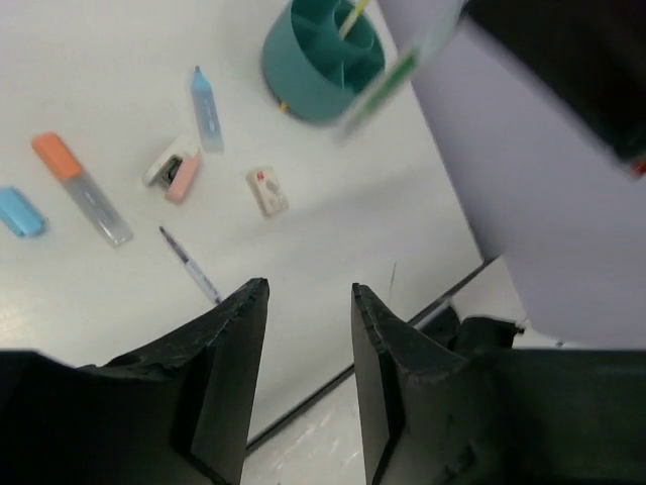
1. Quick check: how far is the yellow pen @ column 351, row 15 from the blue cap @ column 20, row 212 in millimeters? A rough figure will do.
407 millimeters
2. Looking at the picture, what's the actual width of the orange highlighter in millimeters? A rough figure will do.
25 millimeters
3. Estimate how far from the lens the yellow pen is. Report lengths in millimeters. A rough figure will do.
472 millimeters
